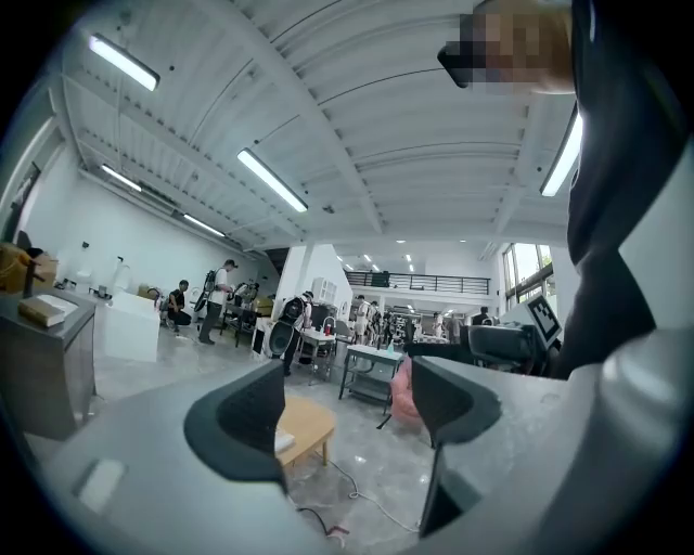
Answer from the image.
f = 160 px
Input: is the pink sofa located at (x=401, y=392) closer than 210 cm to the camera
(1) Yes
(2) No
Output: 1
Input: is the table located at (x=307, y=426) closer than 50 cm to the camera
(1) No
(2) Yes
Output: 1
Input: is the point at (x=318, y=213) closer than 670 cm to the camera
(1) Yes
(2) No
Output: 1
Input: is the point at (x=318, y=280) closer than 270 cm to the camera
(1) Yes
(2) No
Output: 2
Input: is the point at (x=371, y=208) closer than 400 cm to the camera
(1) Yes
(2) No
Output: 1
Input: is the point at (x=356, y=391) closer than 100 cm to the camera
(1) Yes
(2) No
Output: 2
